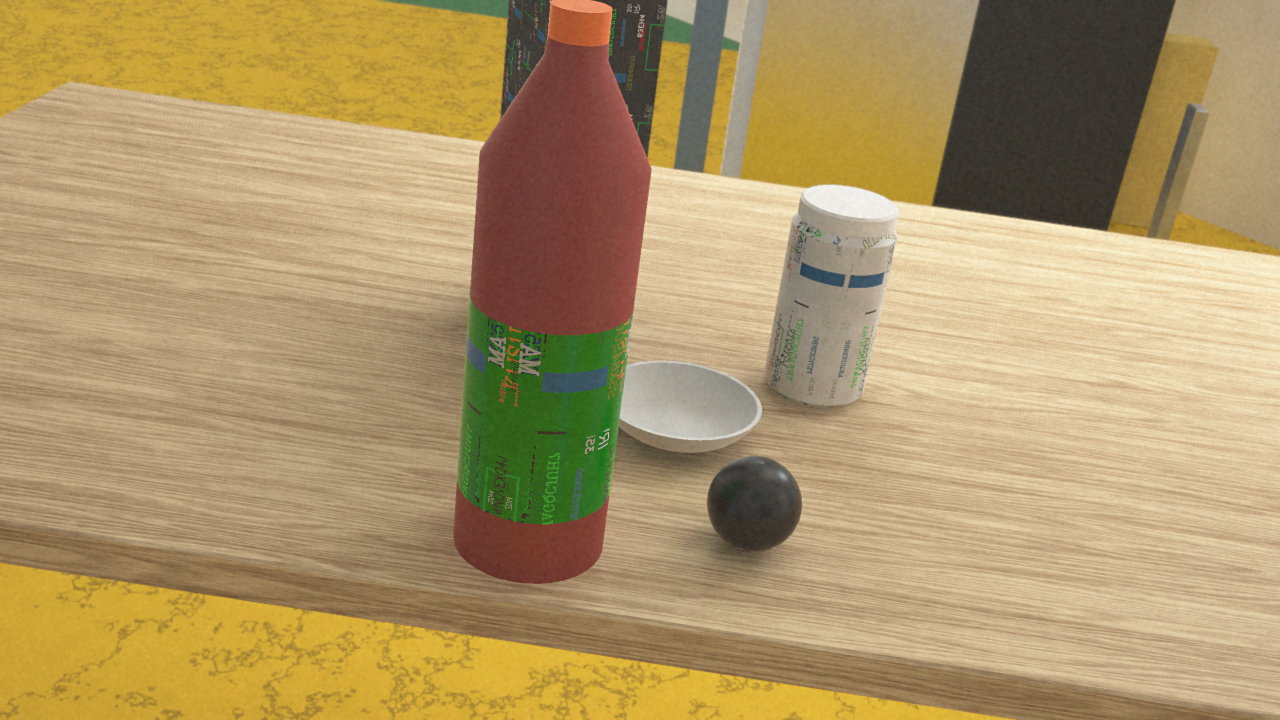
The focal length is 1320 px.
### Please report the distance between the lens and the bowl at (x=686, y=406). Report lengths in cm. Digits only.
93.8

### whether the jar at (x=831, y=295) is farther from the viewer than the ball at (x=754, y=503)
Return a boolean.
true

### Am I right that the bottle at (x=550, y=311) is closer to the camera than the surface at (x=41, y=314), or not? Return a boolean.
true

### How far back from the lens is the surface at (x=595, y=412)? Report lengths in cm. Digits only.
70.3

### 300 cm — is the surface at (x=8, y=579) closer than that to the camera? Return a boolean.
true

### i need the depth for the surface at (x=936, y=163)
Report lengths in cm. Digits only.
330.4

